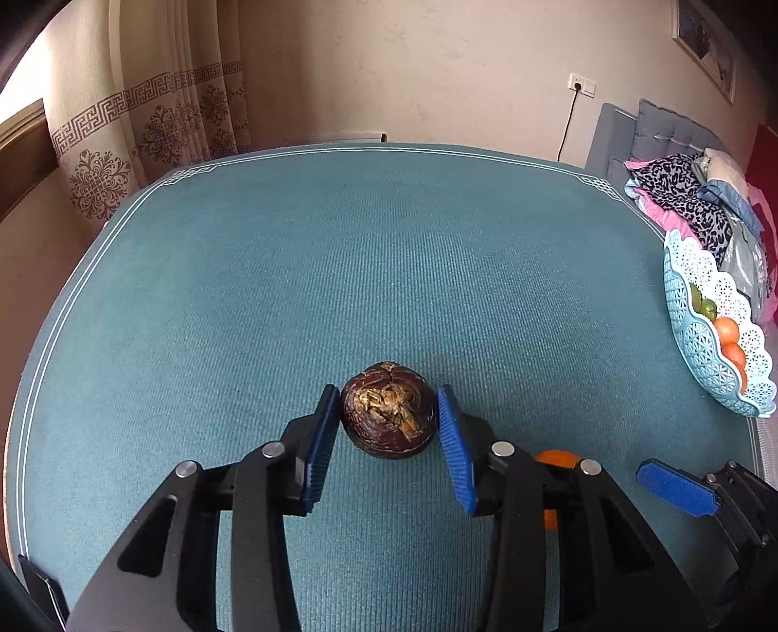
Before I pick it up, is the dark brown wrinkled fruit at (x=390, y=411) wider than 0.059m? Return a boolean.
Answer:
False
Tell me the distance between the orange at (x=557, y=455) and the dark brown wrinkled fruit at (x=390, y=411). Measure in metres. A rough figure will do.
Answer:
Between the orange at (x=557, y=455) and the dark brown wrinkled fruit at (x=390, y=411), the distance is 0.08m.
